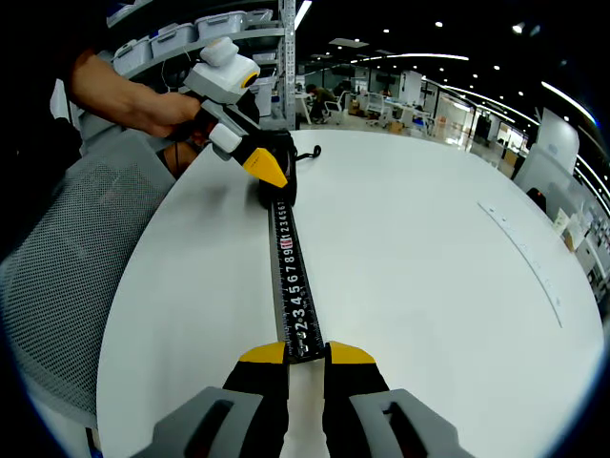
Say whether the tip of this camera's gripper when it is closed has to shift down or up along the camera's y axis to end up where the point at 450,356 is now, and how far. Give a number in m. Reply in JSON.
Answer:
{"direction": "down", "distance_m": 0.028}

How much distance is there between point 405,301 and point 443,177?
0.35 meters

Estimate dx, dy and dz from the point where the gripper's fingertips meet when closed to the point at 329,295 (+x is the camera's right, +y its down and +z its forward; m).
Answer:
(0.013, -0.020, 0.032)

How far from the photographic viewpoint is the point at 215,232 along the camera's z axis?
209mm

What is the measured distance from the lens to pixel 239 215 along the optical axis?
0.761 ft

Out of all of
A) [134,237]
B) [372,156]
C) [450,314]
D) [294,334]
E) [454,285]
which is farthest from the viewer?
[372,156]

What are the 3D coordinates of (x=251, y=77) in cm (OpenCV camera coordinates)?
(-6.7, -19.7, 17.3)

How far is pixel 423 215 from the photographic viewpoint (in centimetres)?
24.3

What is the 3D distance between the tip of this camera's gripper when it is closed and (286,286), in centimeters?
4.0

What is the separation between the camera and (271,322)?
0.14 metres

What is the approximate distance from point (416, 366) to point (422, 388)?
1.9 centimetres

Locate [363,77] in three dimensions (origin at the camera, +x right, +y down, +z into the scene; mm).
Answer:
(1465, -4350, 3825)

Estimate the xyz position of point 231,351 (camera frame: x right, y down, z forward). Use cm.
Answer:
(-5.4, 7.6, 12.0)

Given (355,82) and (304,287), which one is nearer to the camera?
(304,287)

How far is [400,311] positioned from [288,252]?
0.11 m

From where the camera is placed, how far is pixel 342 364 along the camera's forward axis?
0.266 feet

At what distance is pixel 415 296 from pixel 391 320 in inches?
1.38

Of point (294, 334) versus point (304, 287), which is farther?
point (304, 287)

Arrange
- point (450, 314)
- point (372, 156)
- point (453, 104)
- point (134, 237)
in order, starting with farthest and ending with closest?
point (453, 104) > point (372, 156) > point (134, 237) > point (450, 314)

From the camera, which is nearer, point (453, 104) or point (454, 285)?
point (454, 285)

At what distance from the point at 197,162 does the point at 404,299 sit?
46.6 centimetres

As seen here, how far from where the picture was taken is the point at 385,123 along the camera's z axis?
3432 mm

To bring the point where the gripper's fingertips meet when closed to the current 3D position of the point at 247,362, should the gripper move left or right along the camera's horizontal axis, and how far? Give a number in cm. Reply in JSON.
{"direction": "left", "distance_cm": 3.2}

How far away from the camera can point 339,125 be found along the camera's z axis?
10.721 feet

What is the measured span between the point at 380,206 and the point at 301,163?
169mm

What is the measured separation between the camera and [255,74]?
17.6 centimetres

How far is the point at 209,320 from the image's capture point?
13.6cm
